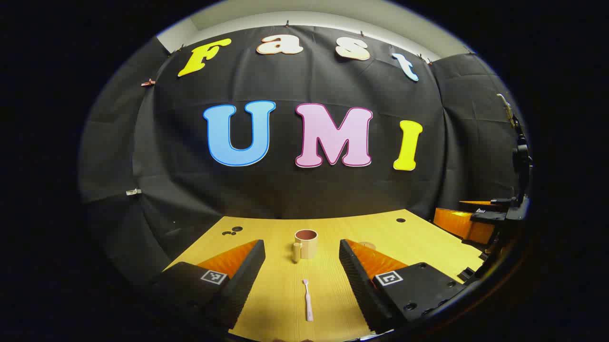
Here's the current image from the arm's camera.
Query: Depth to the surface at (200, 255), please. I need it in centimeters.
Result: Along the camera's viewing axis, the surface at (200, 255) is 36.6 cm out.
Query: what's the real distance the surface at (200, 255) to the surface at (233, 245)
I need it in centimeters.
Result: The 3D distance between the surface at (200, 255) and the surface at (233, 245) comes to 14.5 cm.
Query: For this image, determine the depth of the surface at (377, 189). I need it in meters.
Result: In camera coordinates, the surface at (377, 189) has a depth of 0.709 m.
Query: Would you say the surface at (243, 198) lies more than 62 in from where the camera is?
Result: No
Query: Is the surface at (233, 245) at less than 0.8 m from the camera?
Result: Yes
